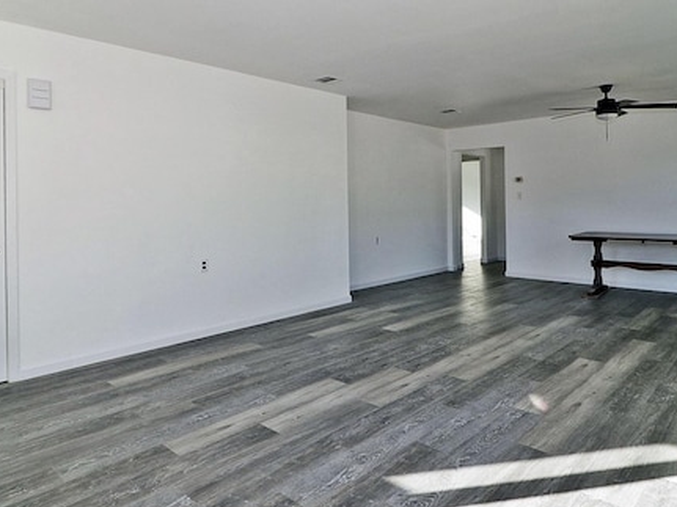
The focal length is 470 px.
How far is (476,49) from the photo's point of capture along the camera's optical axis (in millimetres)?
4006

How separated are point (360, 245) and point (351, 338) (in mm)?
2602

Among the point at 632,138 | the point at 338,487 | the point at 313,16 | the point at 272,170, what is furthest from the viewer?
the point at 632,138

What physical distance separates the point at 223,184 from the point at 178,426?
8.21ft

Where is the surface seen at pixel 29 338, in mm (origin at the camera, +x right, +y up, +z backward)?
(-2299, -626, -3395)

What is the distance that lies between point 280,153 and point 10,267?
2.76m

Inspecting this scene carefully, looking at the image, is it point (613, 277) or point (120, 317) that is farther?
point (613, 277)

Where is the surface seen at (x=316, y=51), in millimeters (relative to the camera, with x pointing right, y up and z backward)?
(-196, 1750, -3961)

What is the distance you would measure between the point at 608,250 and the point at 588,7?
15.2 feet

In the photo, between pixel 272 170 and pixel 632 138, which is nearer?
pixel 272 170

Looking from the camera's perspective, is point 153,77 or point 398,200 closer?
point 153,77

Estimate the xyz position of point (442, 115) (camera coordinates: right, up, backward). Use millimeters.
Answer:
(1532, 2071, -6985)

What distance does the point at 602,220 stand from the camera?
22.9 ft

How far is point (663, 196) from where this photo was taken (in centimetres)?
648

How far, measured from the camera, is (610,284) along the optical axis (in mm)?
7031

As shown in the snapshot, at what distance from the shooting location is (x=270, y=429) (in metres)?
2.68

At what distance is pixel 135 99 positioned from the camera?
12.7ft

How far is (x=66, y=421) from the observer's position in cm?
275

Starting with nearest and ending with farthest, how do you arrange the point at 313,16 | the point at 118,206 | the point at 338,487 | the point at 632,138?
the point at 338,487, the point at 313,16, the point at 118,206, the point at 632,138

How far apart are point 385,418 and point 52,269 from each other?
268 centimetres

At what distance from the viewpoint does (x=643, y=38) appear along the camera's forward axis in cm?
383

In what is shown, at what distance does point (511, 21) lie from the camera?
3411 mm

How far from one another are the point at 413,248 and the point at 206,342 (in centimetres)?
440
